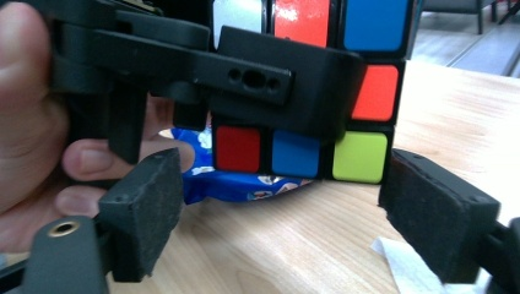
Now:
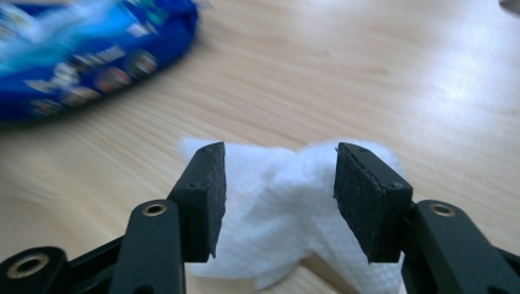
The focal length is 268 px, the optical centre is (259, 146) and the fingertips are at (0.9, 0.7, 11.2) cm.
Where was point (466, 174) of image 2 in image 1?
out of view
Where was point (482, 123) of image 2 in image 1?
out of view
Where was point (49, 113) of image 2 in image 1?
[258, 198]
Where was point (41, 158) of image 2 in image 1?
[254, 237]
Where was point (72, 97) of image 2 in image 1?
[283, 189]
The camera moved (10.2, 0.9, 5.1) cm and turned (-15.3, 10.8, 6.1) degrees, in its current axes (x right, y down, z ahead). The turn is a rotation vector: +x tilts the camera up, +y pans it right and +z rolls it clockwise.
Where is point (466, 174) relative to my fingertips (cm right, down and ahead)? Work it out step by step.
In image 1: out of view, so can't triangulate
Estimated depth ~ 14.9 cm
Right of the camera ~ 11.7 cm
Down from the camera ~ 1.6 cm
Offset = (right, down, depth) - fingertips = (11.7, 1.6, 14.9) - (0.9, 0.7, 11.2) = (10.8, 0.9, 3.7) cm
Would closing now pinch that exact spot? no
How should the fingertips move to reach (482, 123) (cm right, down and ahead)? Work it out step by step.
In image 1: out of view, so can't triangulate
Estimated depth ~ 17.1 cm
Right of the camera ~ 14.5 cm
Down from the camera ~ -1.5 cm
Offset = (right, down, depth) - fingertips = (14.5, -1.5, 17.1) - (0.9, 0.7, 11.2) = (13.6, -2.2, 5.9) cm
Would closing now pinch that exact spot? no
